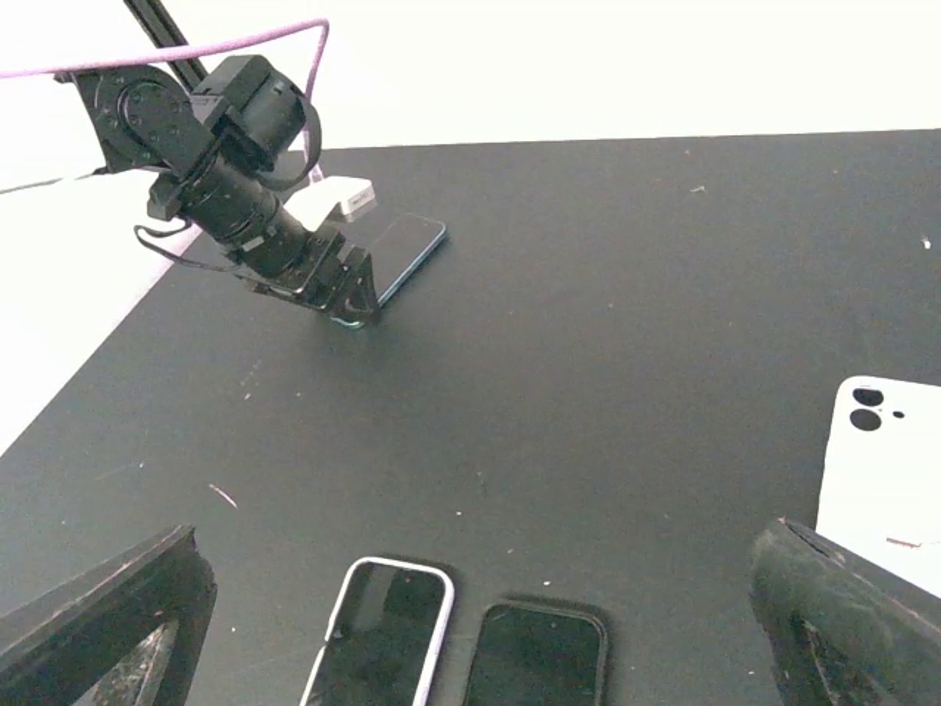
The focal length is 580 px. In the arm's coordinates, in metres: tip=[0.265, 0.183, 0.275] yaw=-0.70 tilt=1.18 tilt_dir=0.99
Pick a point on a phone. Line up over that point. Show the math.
Phone: pixel (377, 658)
Going straight down, the gripper lands: below the image
Error right in the image: about -0.141 m
Error up in the image: about 0.048 m
Image right, in the arm's axes = (cos(yaw), sin(yaw)) = (cos(-0.70), sin(-0.70)) = (0.765, -0.644)
Image up, in the arm's axes = (-sin(yaw), cos(yaw)) = (0.644, 0.765)
Move = error right * image right + error up * image up = -0.141 * (0.765, -0.644) + 0.048 * (0.644, 0.765) = (-0.077, 0.128) m
Target = tip + move = (0.265, 0.183) + (-0.077, 0.128) = (0.188, 0.311) m
Distance to move = sqrt((-0.077)^2 + 0.128^2) = 0.149 m
Lined up to begin with (within 0.02 m)? 0.149 >= 0.02, so no
